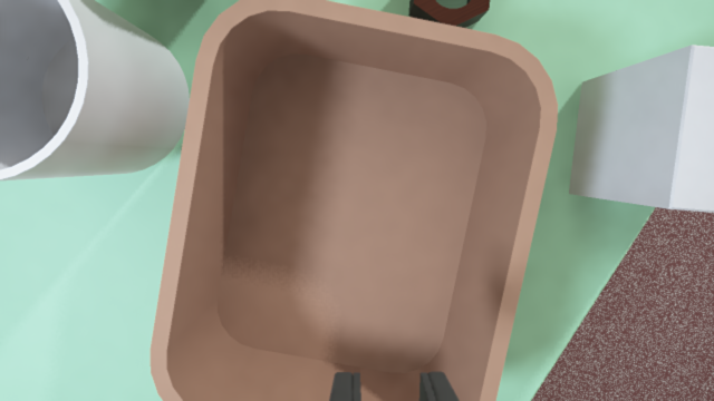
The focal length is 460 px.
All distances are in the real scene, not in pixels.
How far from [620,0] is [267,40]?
194 millimetres

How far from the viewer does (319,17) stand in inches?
7.05

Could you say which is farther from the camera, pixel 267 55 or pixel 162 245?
pixel 162 245

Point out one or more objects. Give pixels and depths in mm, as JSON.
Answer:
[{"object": "mug", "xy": [111, 97], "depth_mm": 174}, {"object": "box", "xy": [649, 133], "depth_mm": 195}, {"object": "bin", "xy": [349, 206], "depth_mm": 259}]

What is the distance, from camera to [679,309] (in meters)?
1.099

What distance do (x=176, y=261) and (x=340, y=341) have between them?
0.380 feet

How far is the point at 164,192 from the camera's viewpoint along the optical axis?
0.260 m

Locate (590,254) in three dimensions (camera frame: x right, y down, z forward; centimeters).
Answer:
(13.4, 3.1, 26.7)

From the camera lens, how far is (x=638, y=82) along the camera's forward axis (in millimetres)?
206

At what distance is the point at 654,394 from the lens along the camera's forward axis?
111.6 cm

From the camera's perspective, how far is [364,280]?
26.3cm

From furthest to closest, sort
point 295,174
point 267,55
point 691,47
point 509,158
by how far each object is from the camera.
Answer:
point 295,174, point 267,55, point 509,158, point 691,47

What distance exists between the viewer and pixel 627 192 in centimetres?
20.8

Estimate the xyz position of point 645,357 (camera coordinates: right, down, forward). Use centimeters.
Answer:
(68.8, 37.4, 110.7)

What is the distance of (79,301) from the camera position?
264 millimetres

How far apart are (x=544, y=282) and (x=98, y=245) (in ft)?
0.837

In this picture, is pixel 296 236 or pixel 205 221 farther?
pixel 296 236

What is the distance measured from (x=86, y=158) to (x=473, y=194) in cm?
18.9
